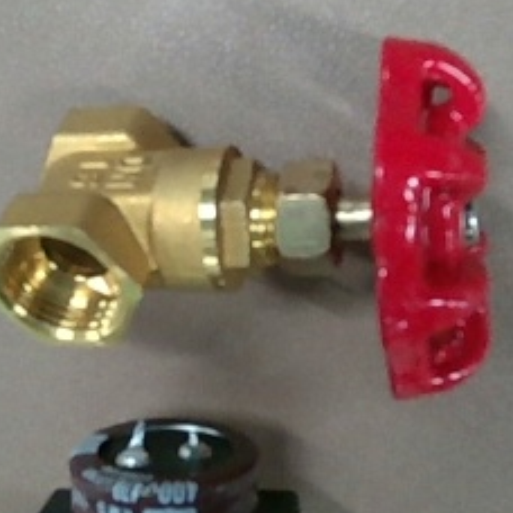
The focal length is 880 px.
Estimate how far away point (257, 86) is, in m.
0.154
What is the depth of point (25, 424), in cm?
17.2
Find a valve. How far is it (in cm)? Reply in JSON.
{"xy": [133, 210], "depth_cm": 13.0}
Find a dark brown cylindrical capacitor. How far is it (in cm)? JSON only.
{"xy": [163, 489], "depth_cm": 12.3}
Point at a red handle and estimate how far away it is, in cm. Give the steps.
Location: (433, 286)
Edge pixels: (424, 42), (433, 389)
Span in pixels = √((433 - 424)² + (389 - 42)²) = 347 px
Real span ≈ 4.6 cm
Distance = focal length × real span / span in pixels = 880 × 4.6 / 347 = 11.7 cm
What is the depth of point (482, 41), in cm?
14.6
